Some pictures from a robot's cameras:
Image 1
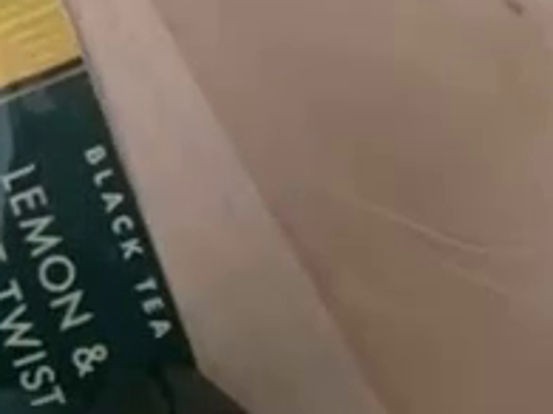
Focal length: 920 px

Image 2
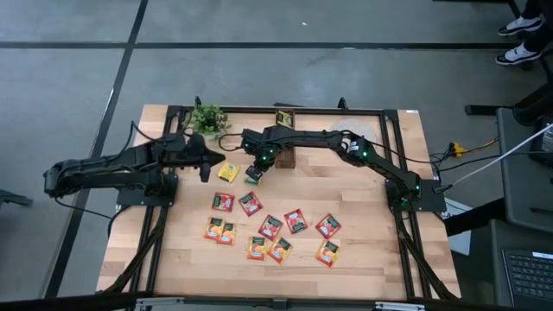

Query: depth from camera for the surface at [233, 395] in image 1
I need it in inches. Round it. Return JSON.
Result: {"estimate_in": 4}
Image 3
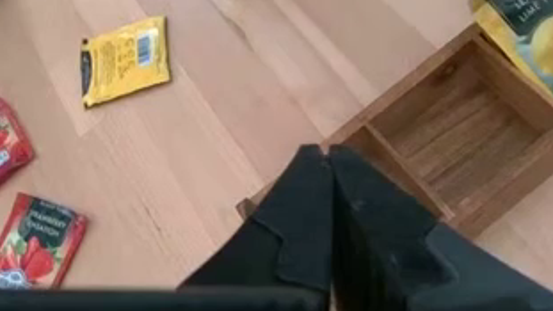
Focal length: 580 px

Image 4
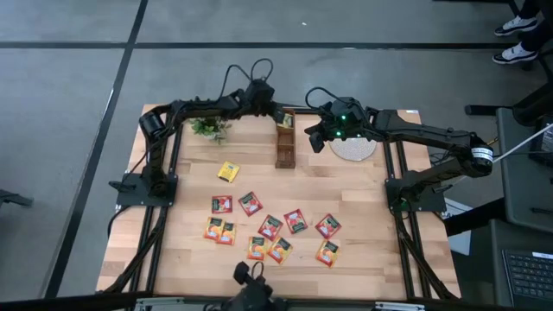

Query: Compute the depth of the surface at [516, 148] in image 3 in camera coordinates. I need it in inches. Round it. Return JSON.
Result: {"estimate_in": 13}
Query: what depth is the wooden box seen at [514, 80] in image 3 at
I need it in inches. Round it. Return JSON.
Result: {"estimate_in": 12}
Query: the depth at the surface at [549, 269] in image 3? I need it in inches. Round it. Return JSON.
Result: {"estimate_in": 12}
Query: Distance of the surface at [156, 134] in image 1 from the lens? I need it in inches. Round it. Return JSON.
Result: {"estimate_in": 4}
